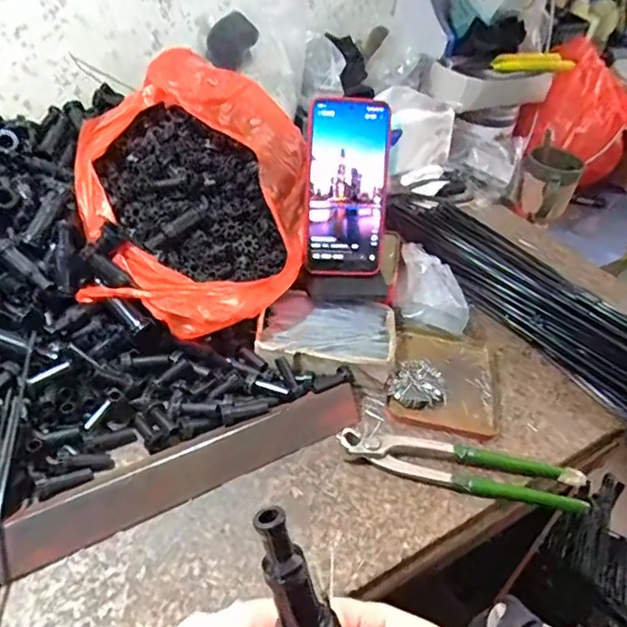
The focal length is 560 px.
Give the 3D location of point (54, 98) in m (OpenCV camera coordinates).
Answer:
(-0.330, -0.274, 0.717)

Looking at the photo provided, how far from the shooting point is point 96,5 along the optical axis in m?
0.675

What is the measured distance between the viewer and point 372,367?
510 millimetres

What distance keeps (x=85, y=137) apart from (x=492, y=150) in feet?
1.919

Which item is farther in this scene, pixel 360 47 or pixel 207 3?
pixel 360 47

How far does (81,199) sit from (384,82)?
0.485 meters

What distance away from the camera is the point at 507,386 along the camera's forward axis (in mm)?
550

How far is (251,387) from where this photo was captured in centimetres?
48.9

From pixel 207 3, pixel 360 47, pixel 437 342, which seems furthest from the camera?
pixel 360 47

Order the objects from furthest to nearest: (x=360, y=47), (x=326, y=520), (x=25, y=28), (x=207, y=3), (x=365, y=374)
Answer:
(x=360, y=47), (x=207, y=3), (x=25, y=28), (x=365, y=374), (x=326, y=520)

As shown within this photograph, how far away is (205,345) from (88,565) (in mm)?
197

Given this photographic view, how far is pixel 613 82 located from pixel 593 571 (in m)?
0.870

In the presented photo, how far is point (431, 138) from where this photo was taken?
2.603 ft

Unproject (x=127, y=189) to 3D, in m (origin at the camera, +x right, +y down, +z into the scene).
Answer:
(-0.178, -0.119, 0.537)

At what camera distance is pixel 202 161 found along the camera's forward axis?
563mm

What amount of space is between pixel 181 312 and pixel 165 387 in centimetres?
6.7

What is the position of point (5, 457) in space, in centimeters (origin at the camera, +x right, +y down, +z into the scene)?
(-21.5, 10.0, 39.1)

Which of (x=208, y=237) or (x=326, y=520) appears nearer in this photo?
(x=326, y=520)

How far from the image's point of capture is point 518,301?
1.945 ft

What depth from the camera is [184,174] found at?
1.808ft

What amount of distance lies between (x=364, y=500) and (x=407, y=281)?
24.7 cm

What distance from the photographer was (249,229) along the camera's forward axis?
55.2 cm

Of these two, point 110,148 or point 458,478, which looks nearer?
point 458,478
